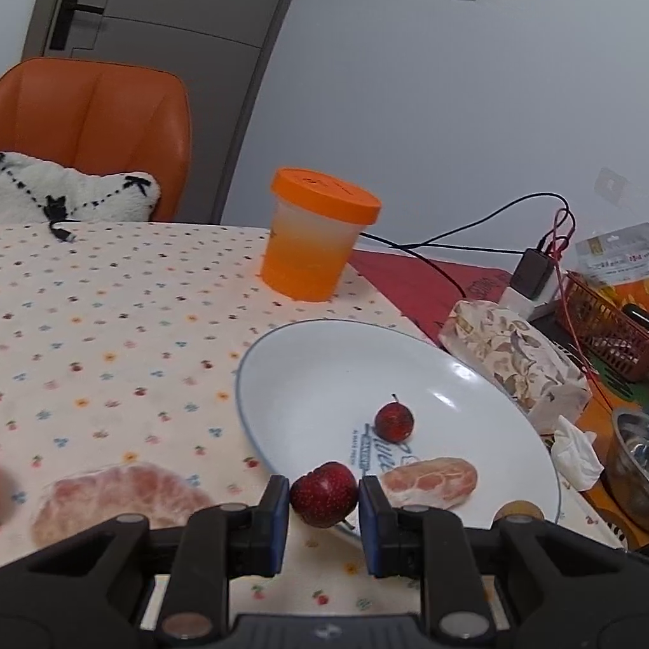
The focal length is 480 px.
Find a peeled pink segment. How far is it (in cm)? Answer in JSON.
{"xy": [429, 480], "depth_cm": 24.9}
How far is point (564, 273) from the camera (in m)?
0.634
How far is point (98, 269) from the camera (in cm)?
36.7
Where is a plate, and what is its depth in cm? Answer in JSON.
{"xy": [306, 383], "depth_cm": 30.6}
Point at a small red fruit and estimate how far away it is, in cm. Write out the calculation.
Pixel: (394, 421)
Endpoints: (381, 439), (409, 408)
Span in pixels = sqrt((409 - 381)^2 + (439 - 408)^2) = 42 px
True span: about 2.6 cm
Depth = focal length * true span / span in pixels = 480 * 2.6 / 42 = 29.7 cm
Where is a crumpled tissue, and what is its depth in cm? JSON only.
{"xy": [575, 454], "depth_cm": 32.3}
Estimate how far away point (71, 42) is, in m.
1.057
